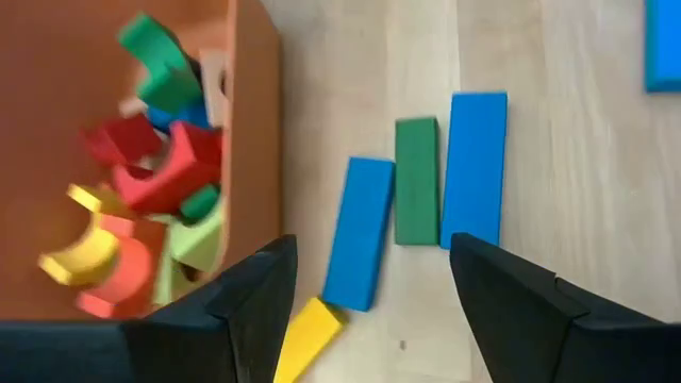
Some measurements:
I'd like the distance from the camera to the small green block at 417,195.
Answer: I'd estimate 19.9 centimeters.
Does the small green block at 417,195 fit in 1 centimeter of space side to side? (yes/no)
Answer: No.
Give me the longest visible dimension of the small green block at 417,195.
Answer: It's about 7.4 centimeters long.
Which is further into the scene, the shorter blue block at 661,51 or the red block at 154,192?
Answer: Looks like the red block.
